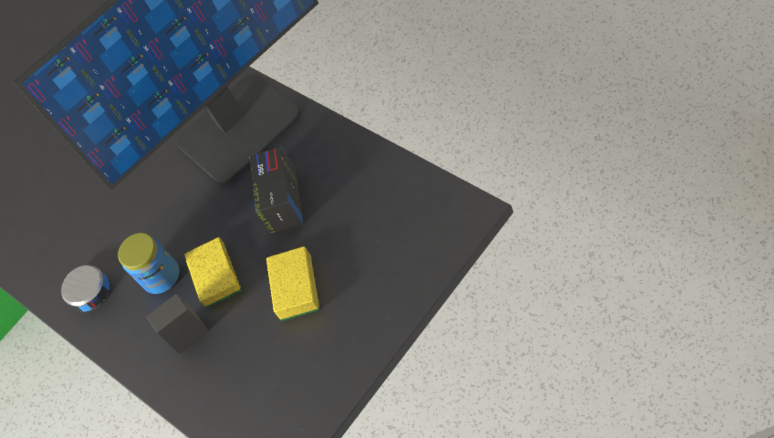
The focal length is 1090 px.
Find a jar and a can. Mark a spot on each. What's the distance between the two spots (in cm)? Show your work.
Jar: pixel (148, 263), depth ≈ 194.2 cm
Can: pixel (85, 287), depth ≈ 203.2 cm
Difference in the image plane ≈ 14.5 cm
Depth difference = 203.2 − 194.2 = 9.0 cm
Straight-line distance = √(difference in the image plane² + depth difference²) = √(14.5² + 9.0²) = 17.1 cm
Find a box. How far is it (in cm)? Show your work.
Position in the image: (177, 323)
Edges: (160, 336), (193, 311)
Size in pixels = √((193 − 160)² + (336 − 311)²) = 41 px
Actual size ≈ 7.0 cm
Distance = focal length × actual size ÷ size in pixels = 1090 × 7.0 ÷ 41 = 186.1 cm
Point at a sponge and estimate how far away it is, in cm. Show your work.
Position in the image: (293, 284)
Edges: (287, 252), (298, 316)
Size in pixels = √((298 − 287)² + (316 − 252)²) = 65 px
Actual size ≈ 11.9 cm
Distance = focal length × actual size ÷ size in pixels = 1090 × 11.9 ÷ 65 = 199.6 cm
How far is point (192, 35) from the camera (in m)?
1.95
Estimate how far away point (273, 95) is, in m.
2.18
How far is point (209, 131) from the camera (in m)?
2.18
